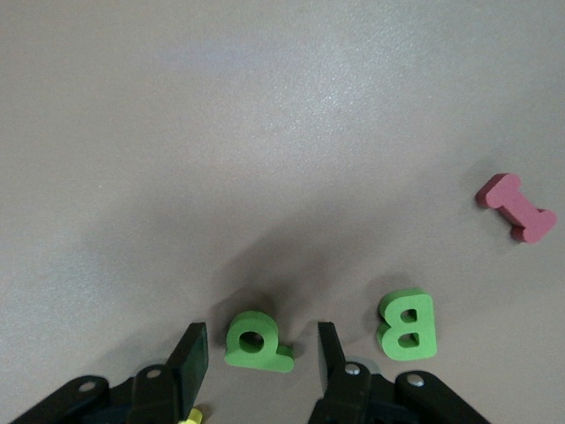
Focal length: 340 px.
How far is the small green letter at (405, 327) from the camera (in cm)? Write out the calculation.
Real size ≈ 3.2 cm
Endpoints: (402, 290), (408, 359)
Apparent size = √((408 - 402)² + (359 - 290)²) = 69 px
Depth = focal length × real size / apparent size = 340 × 3.2 / 69 = 15.8 cm
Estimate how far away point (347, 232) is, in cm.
15.5
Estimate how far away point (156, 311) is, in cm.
16.0
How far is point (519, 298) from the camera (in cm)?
15.9
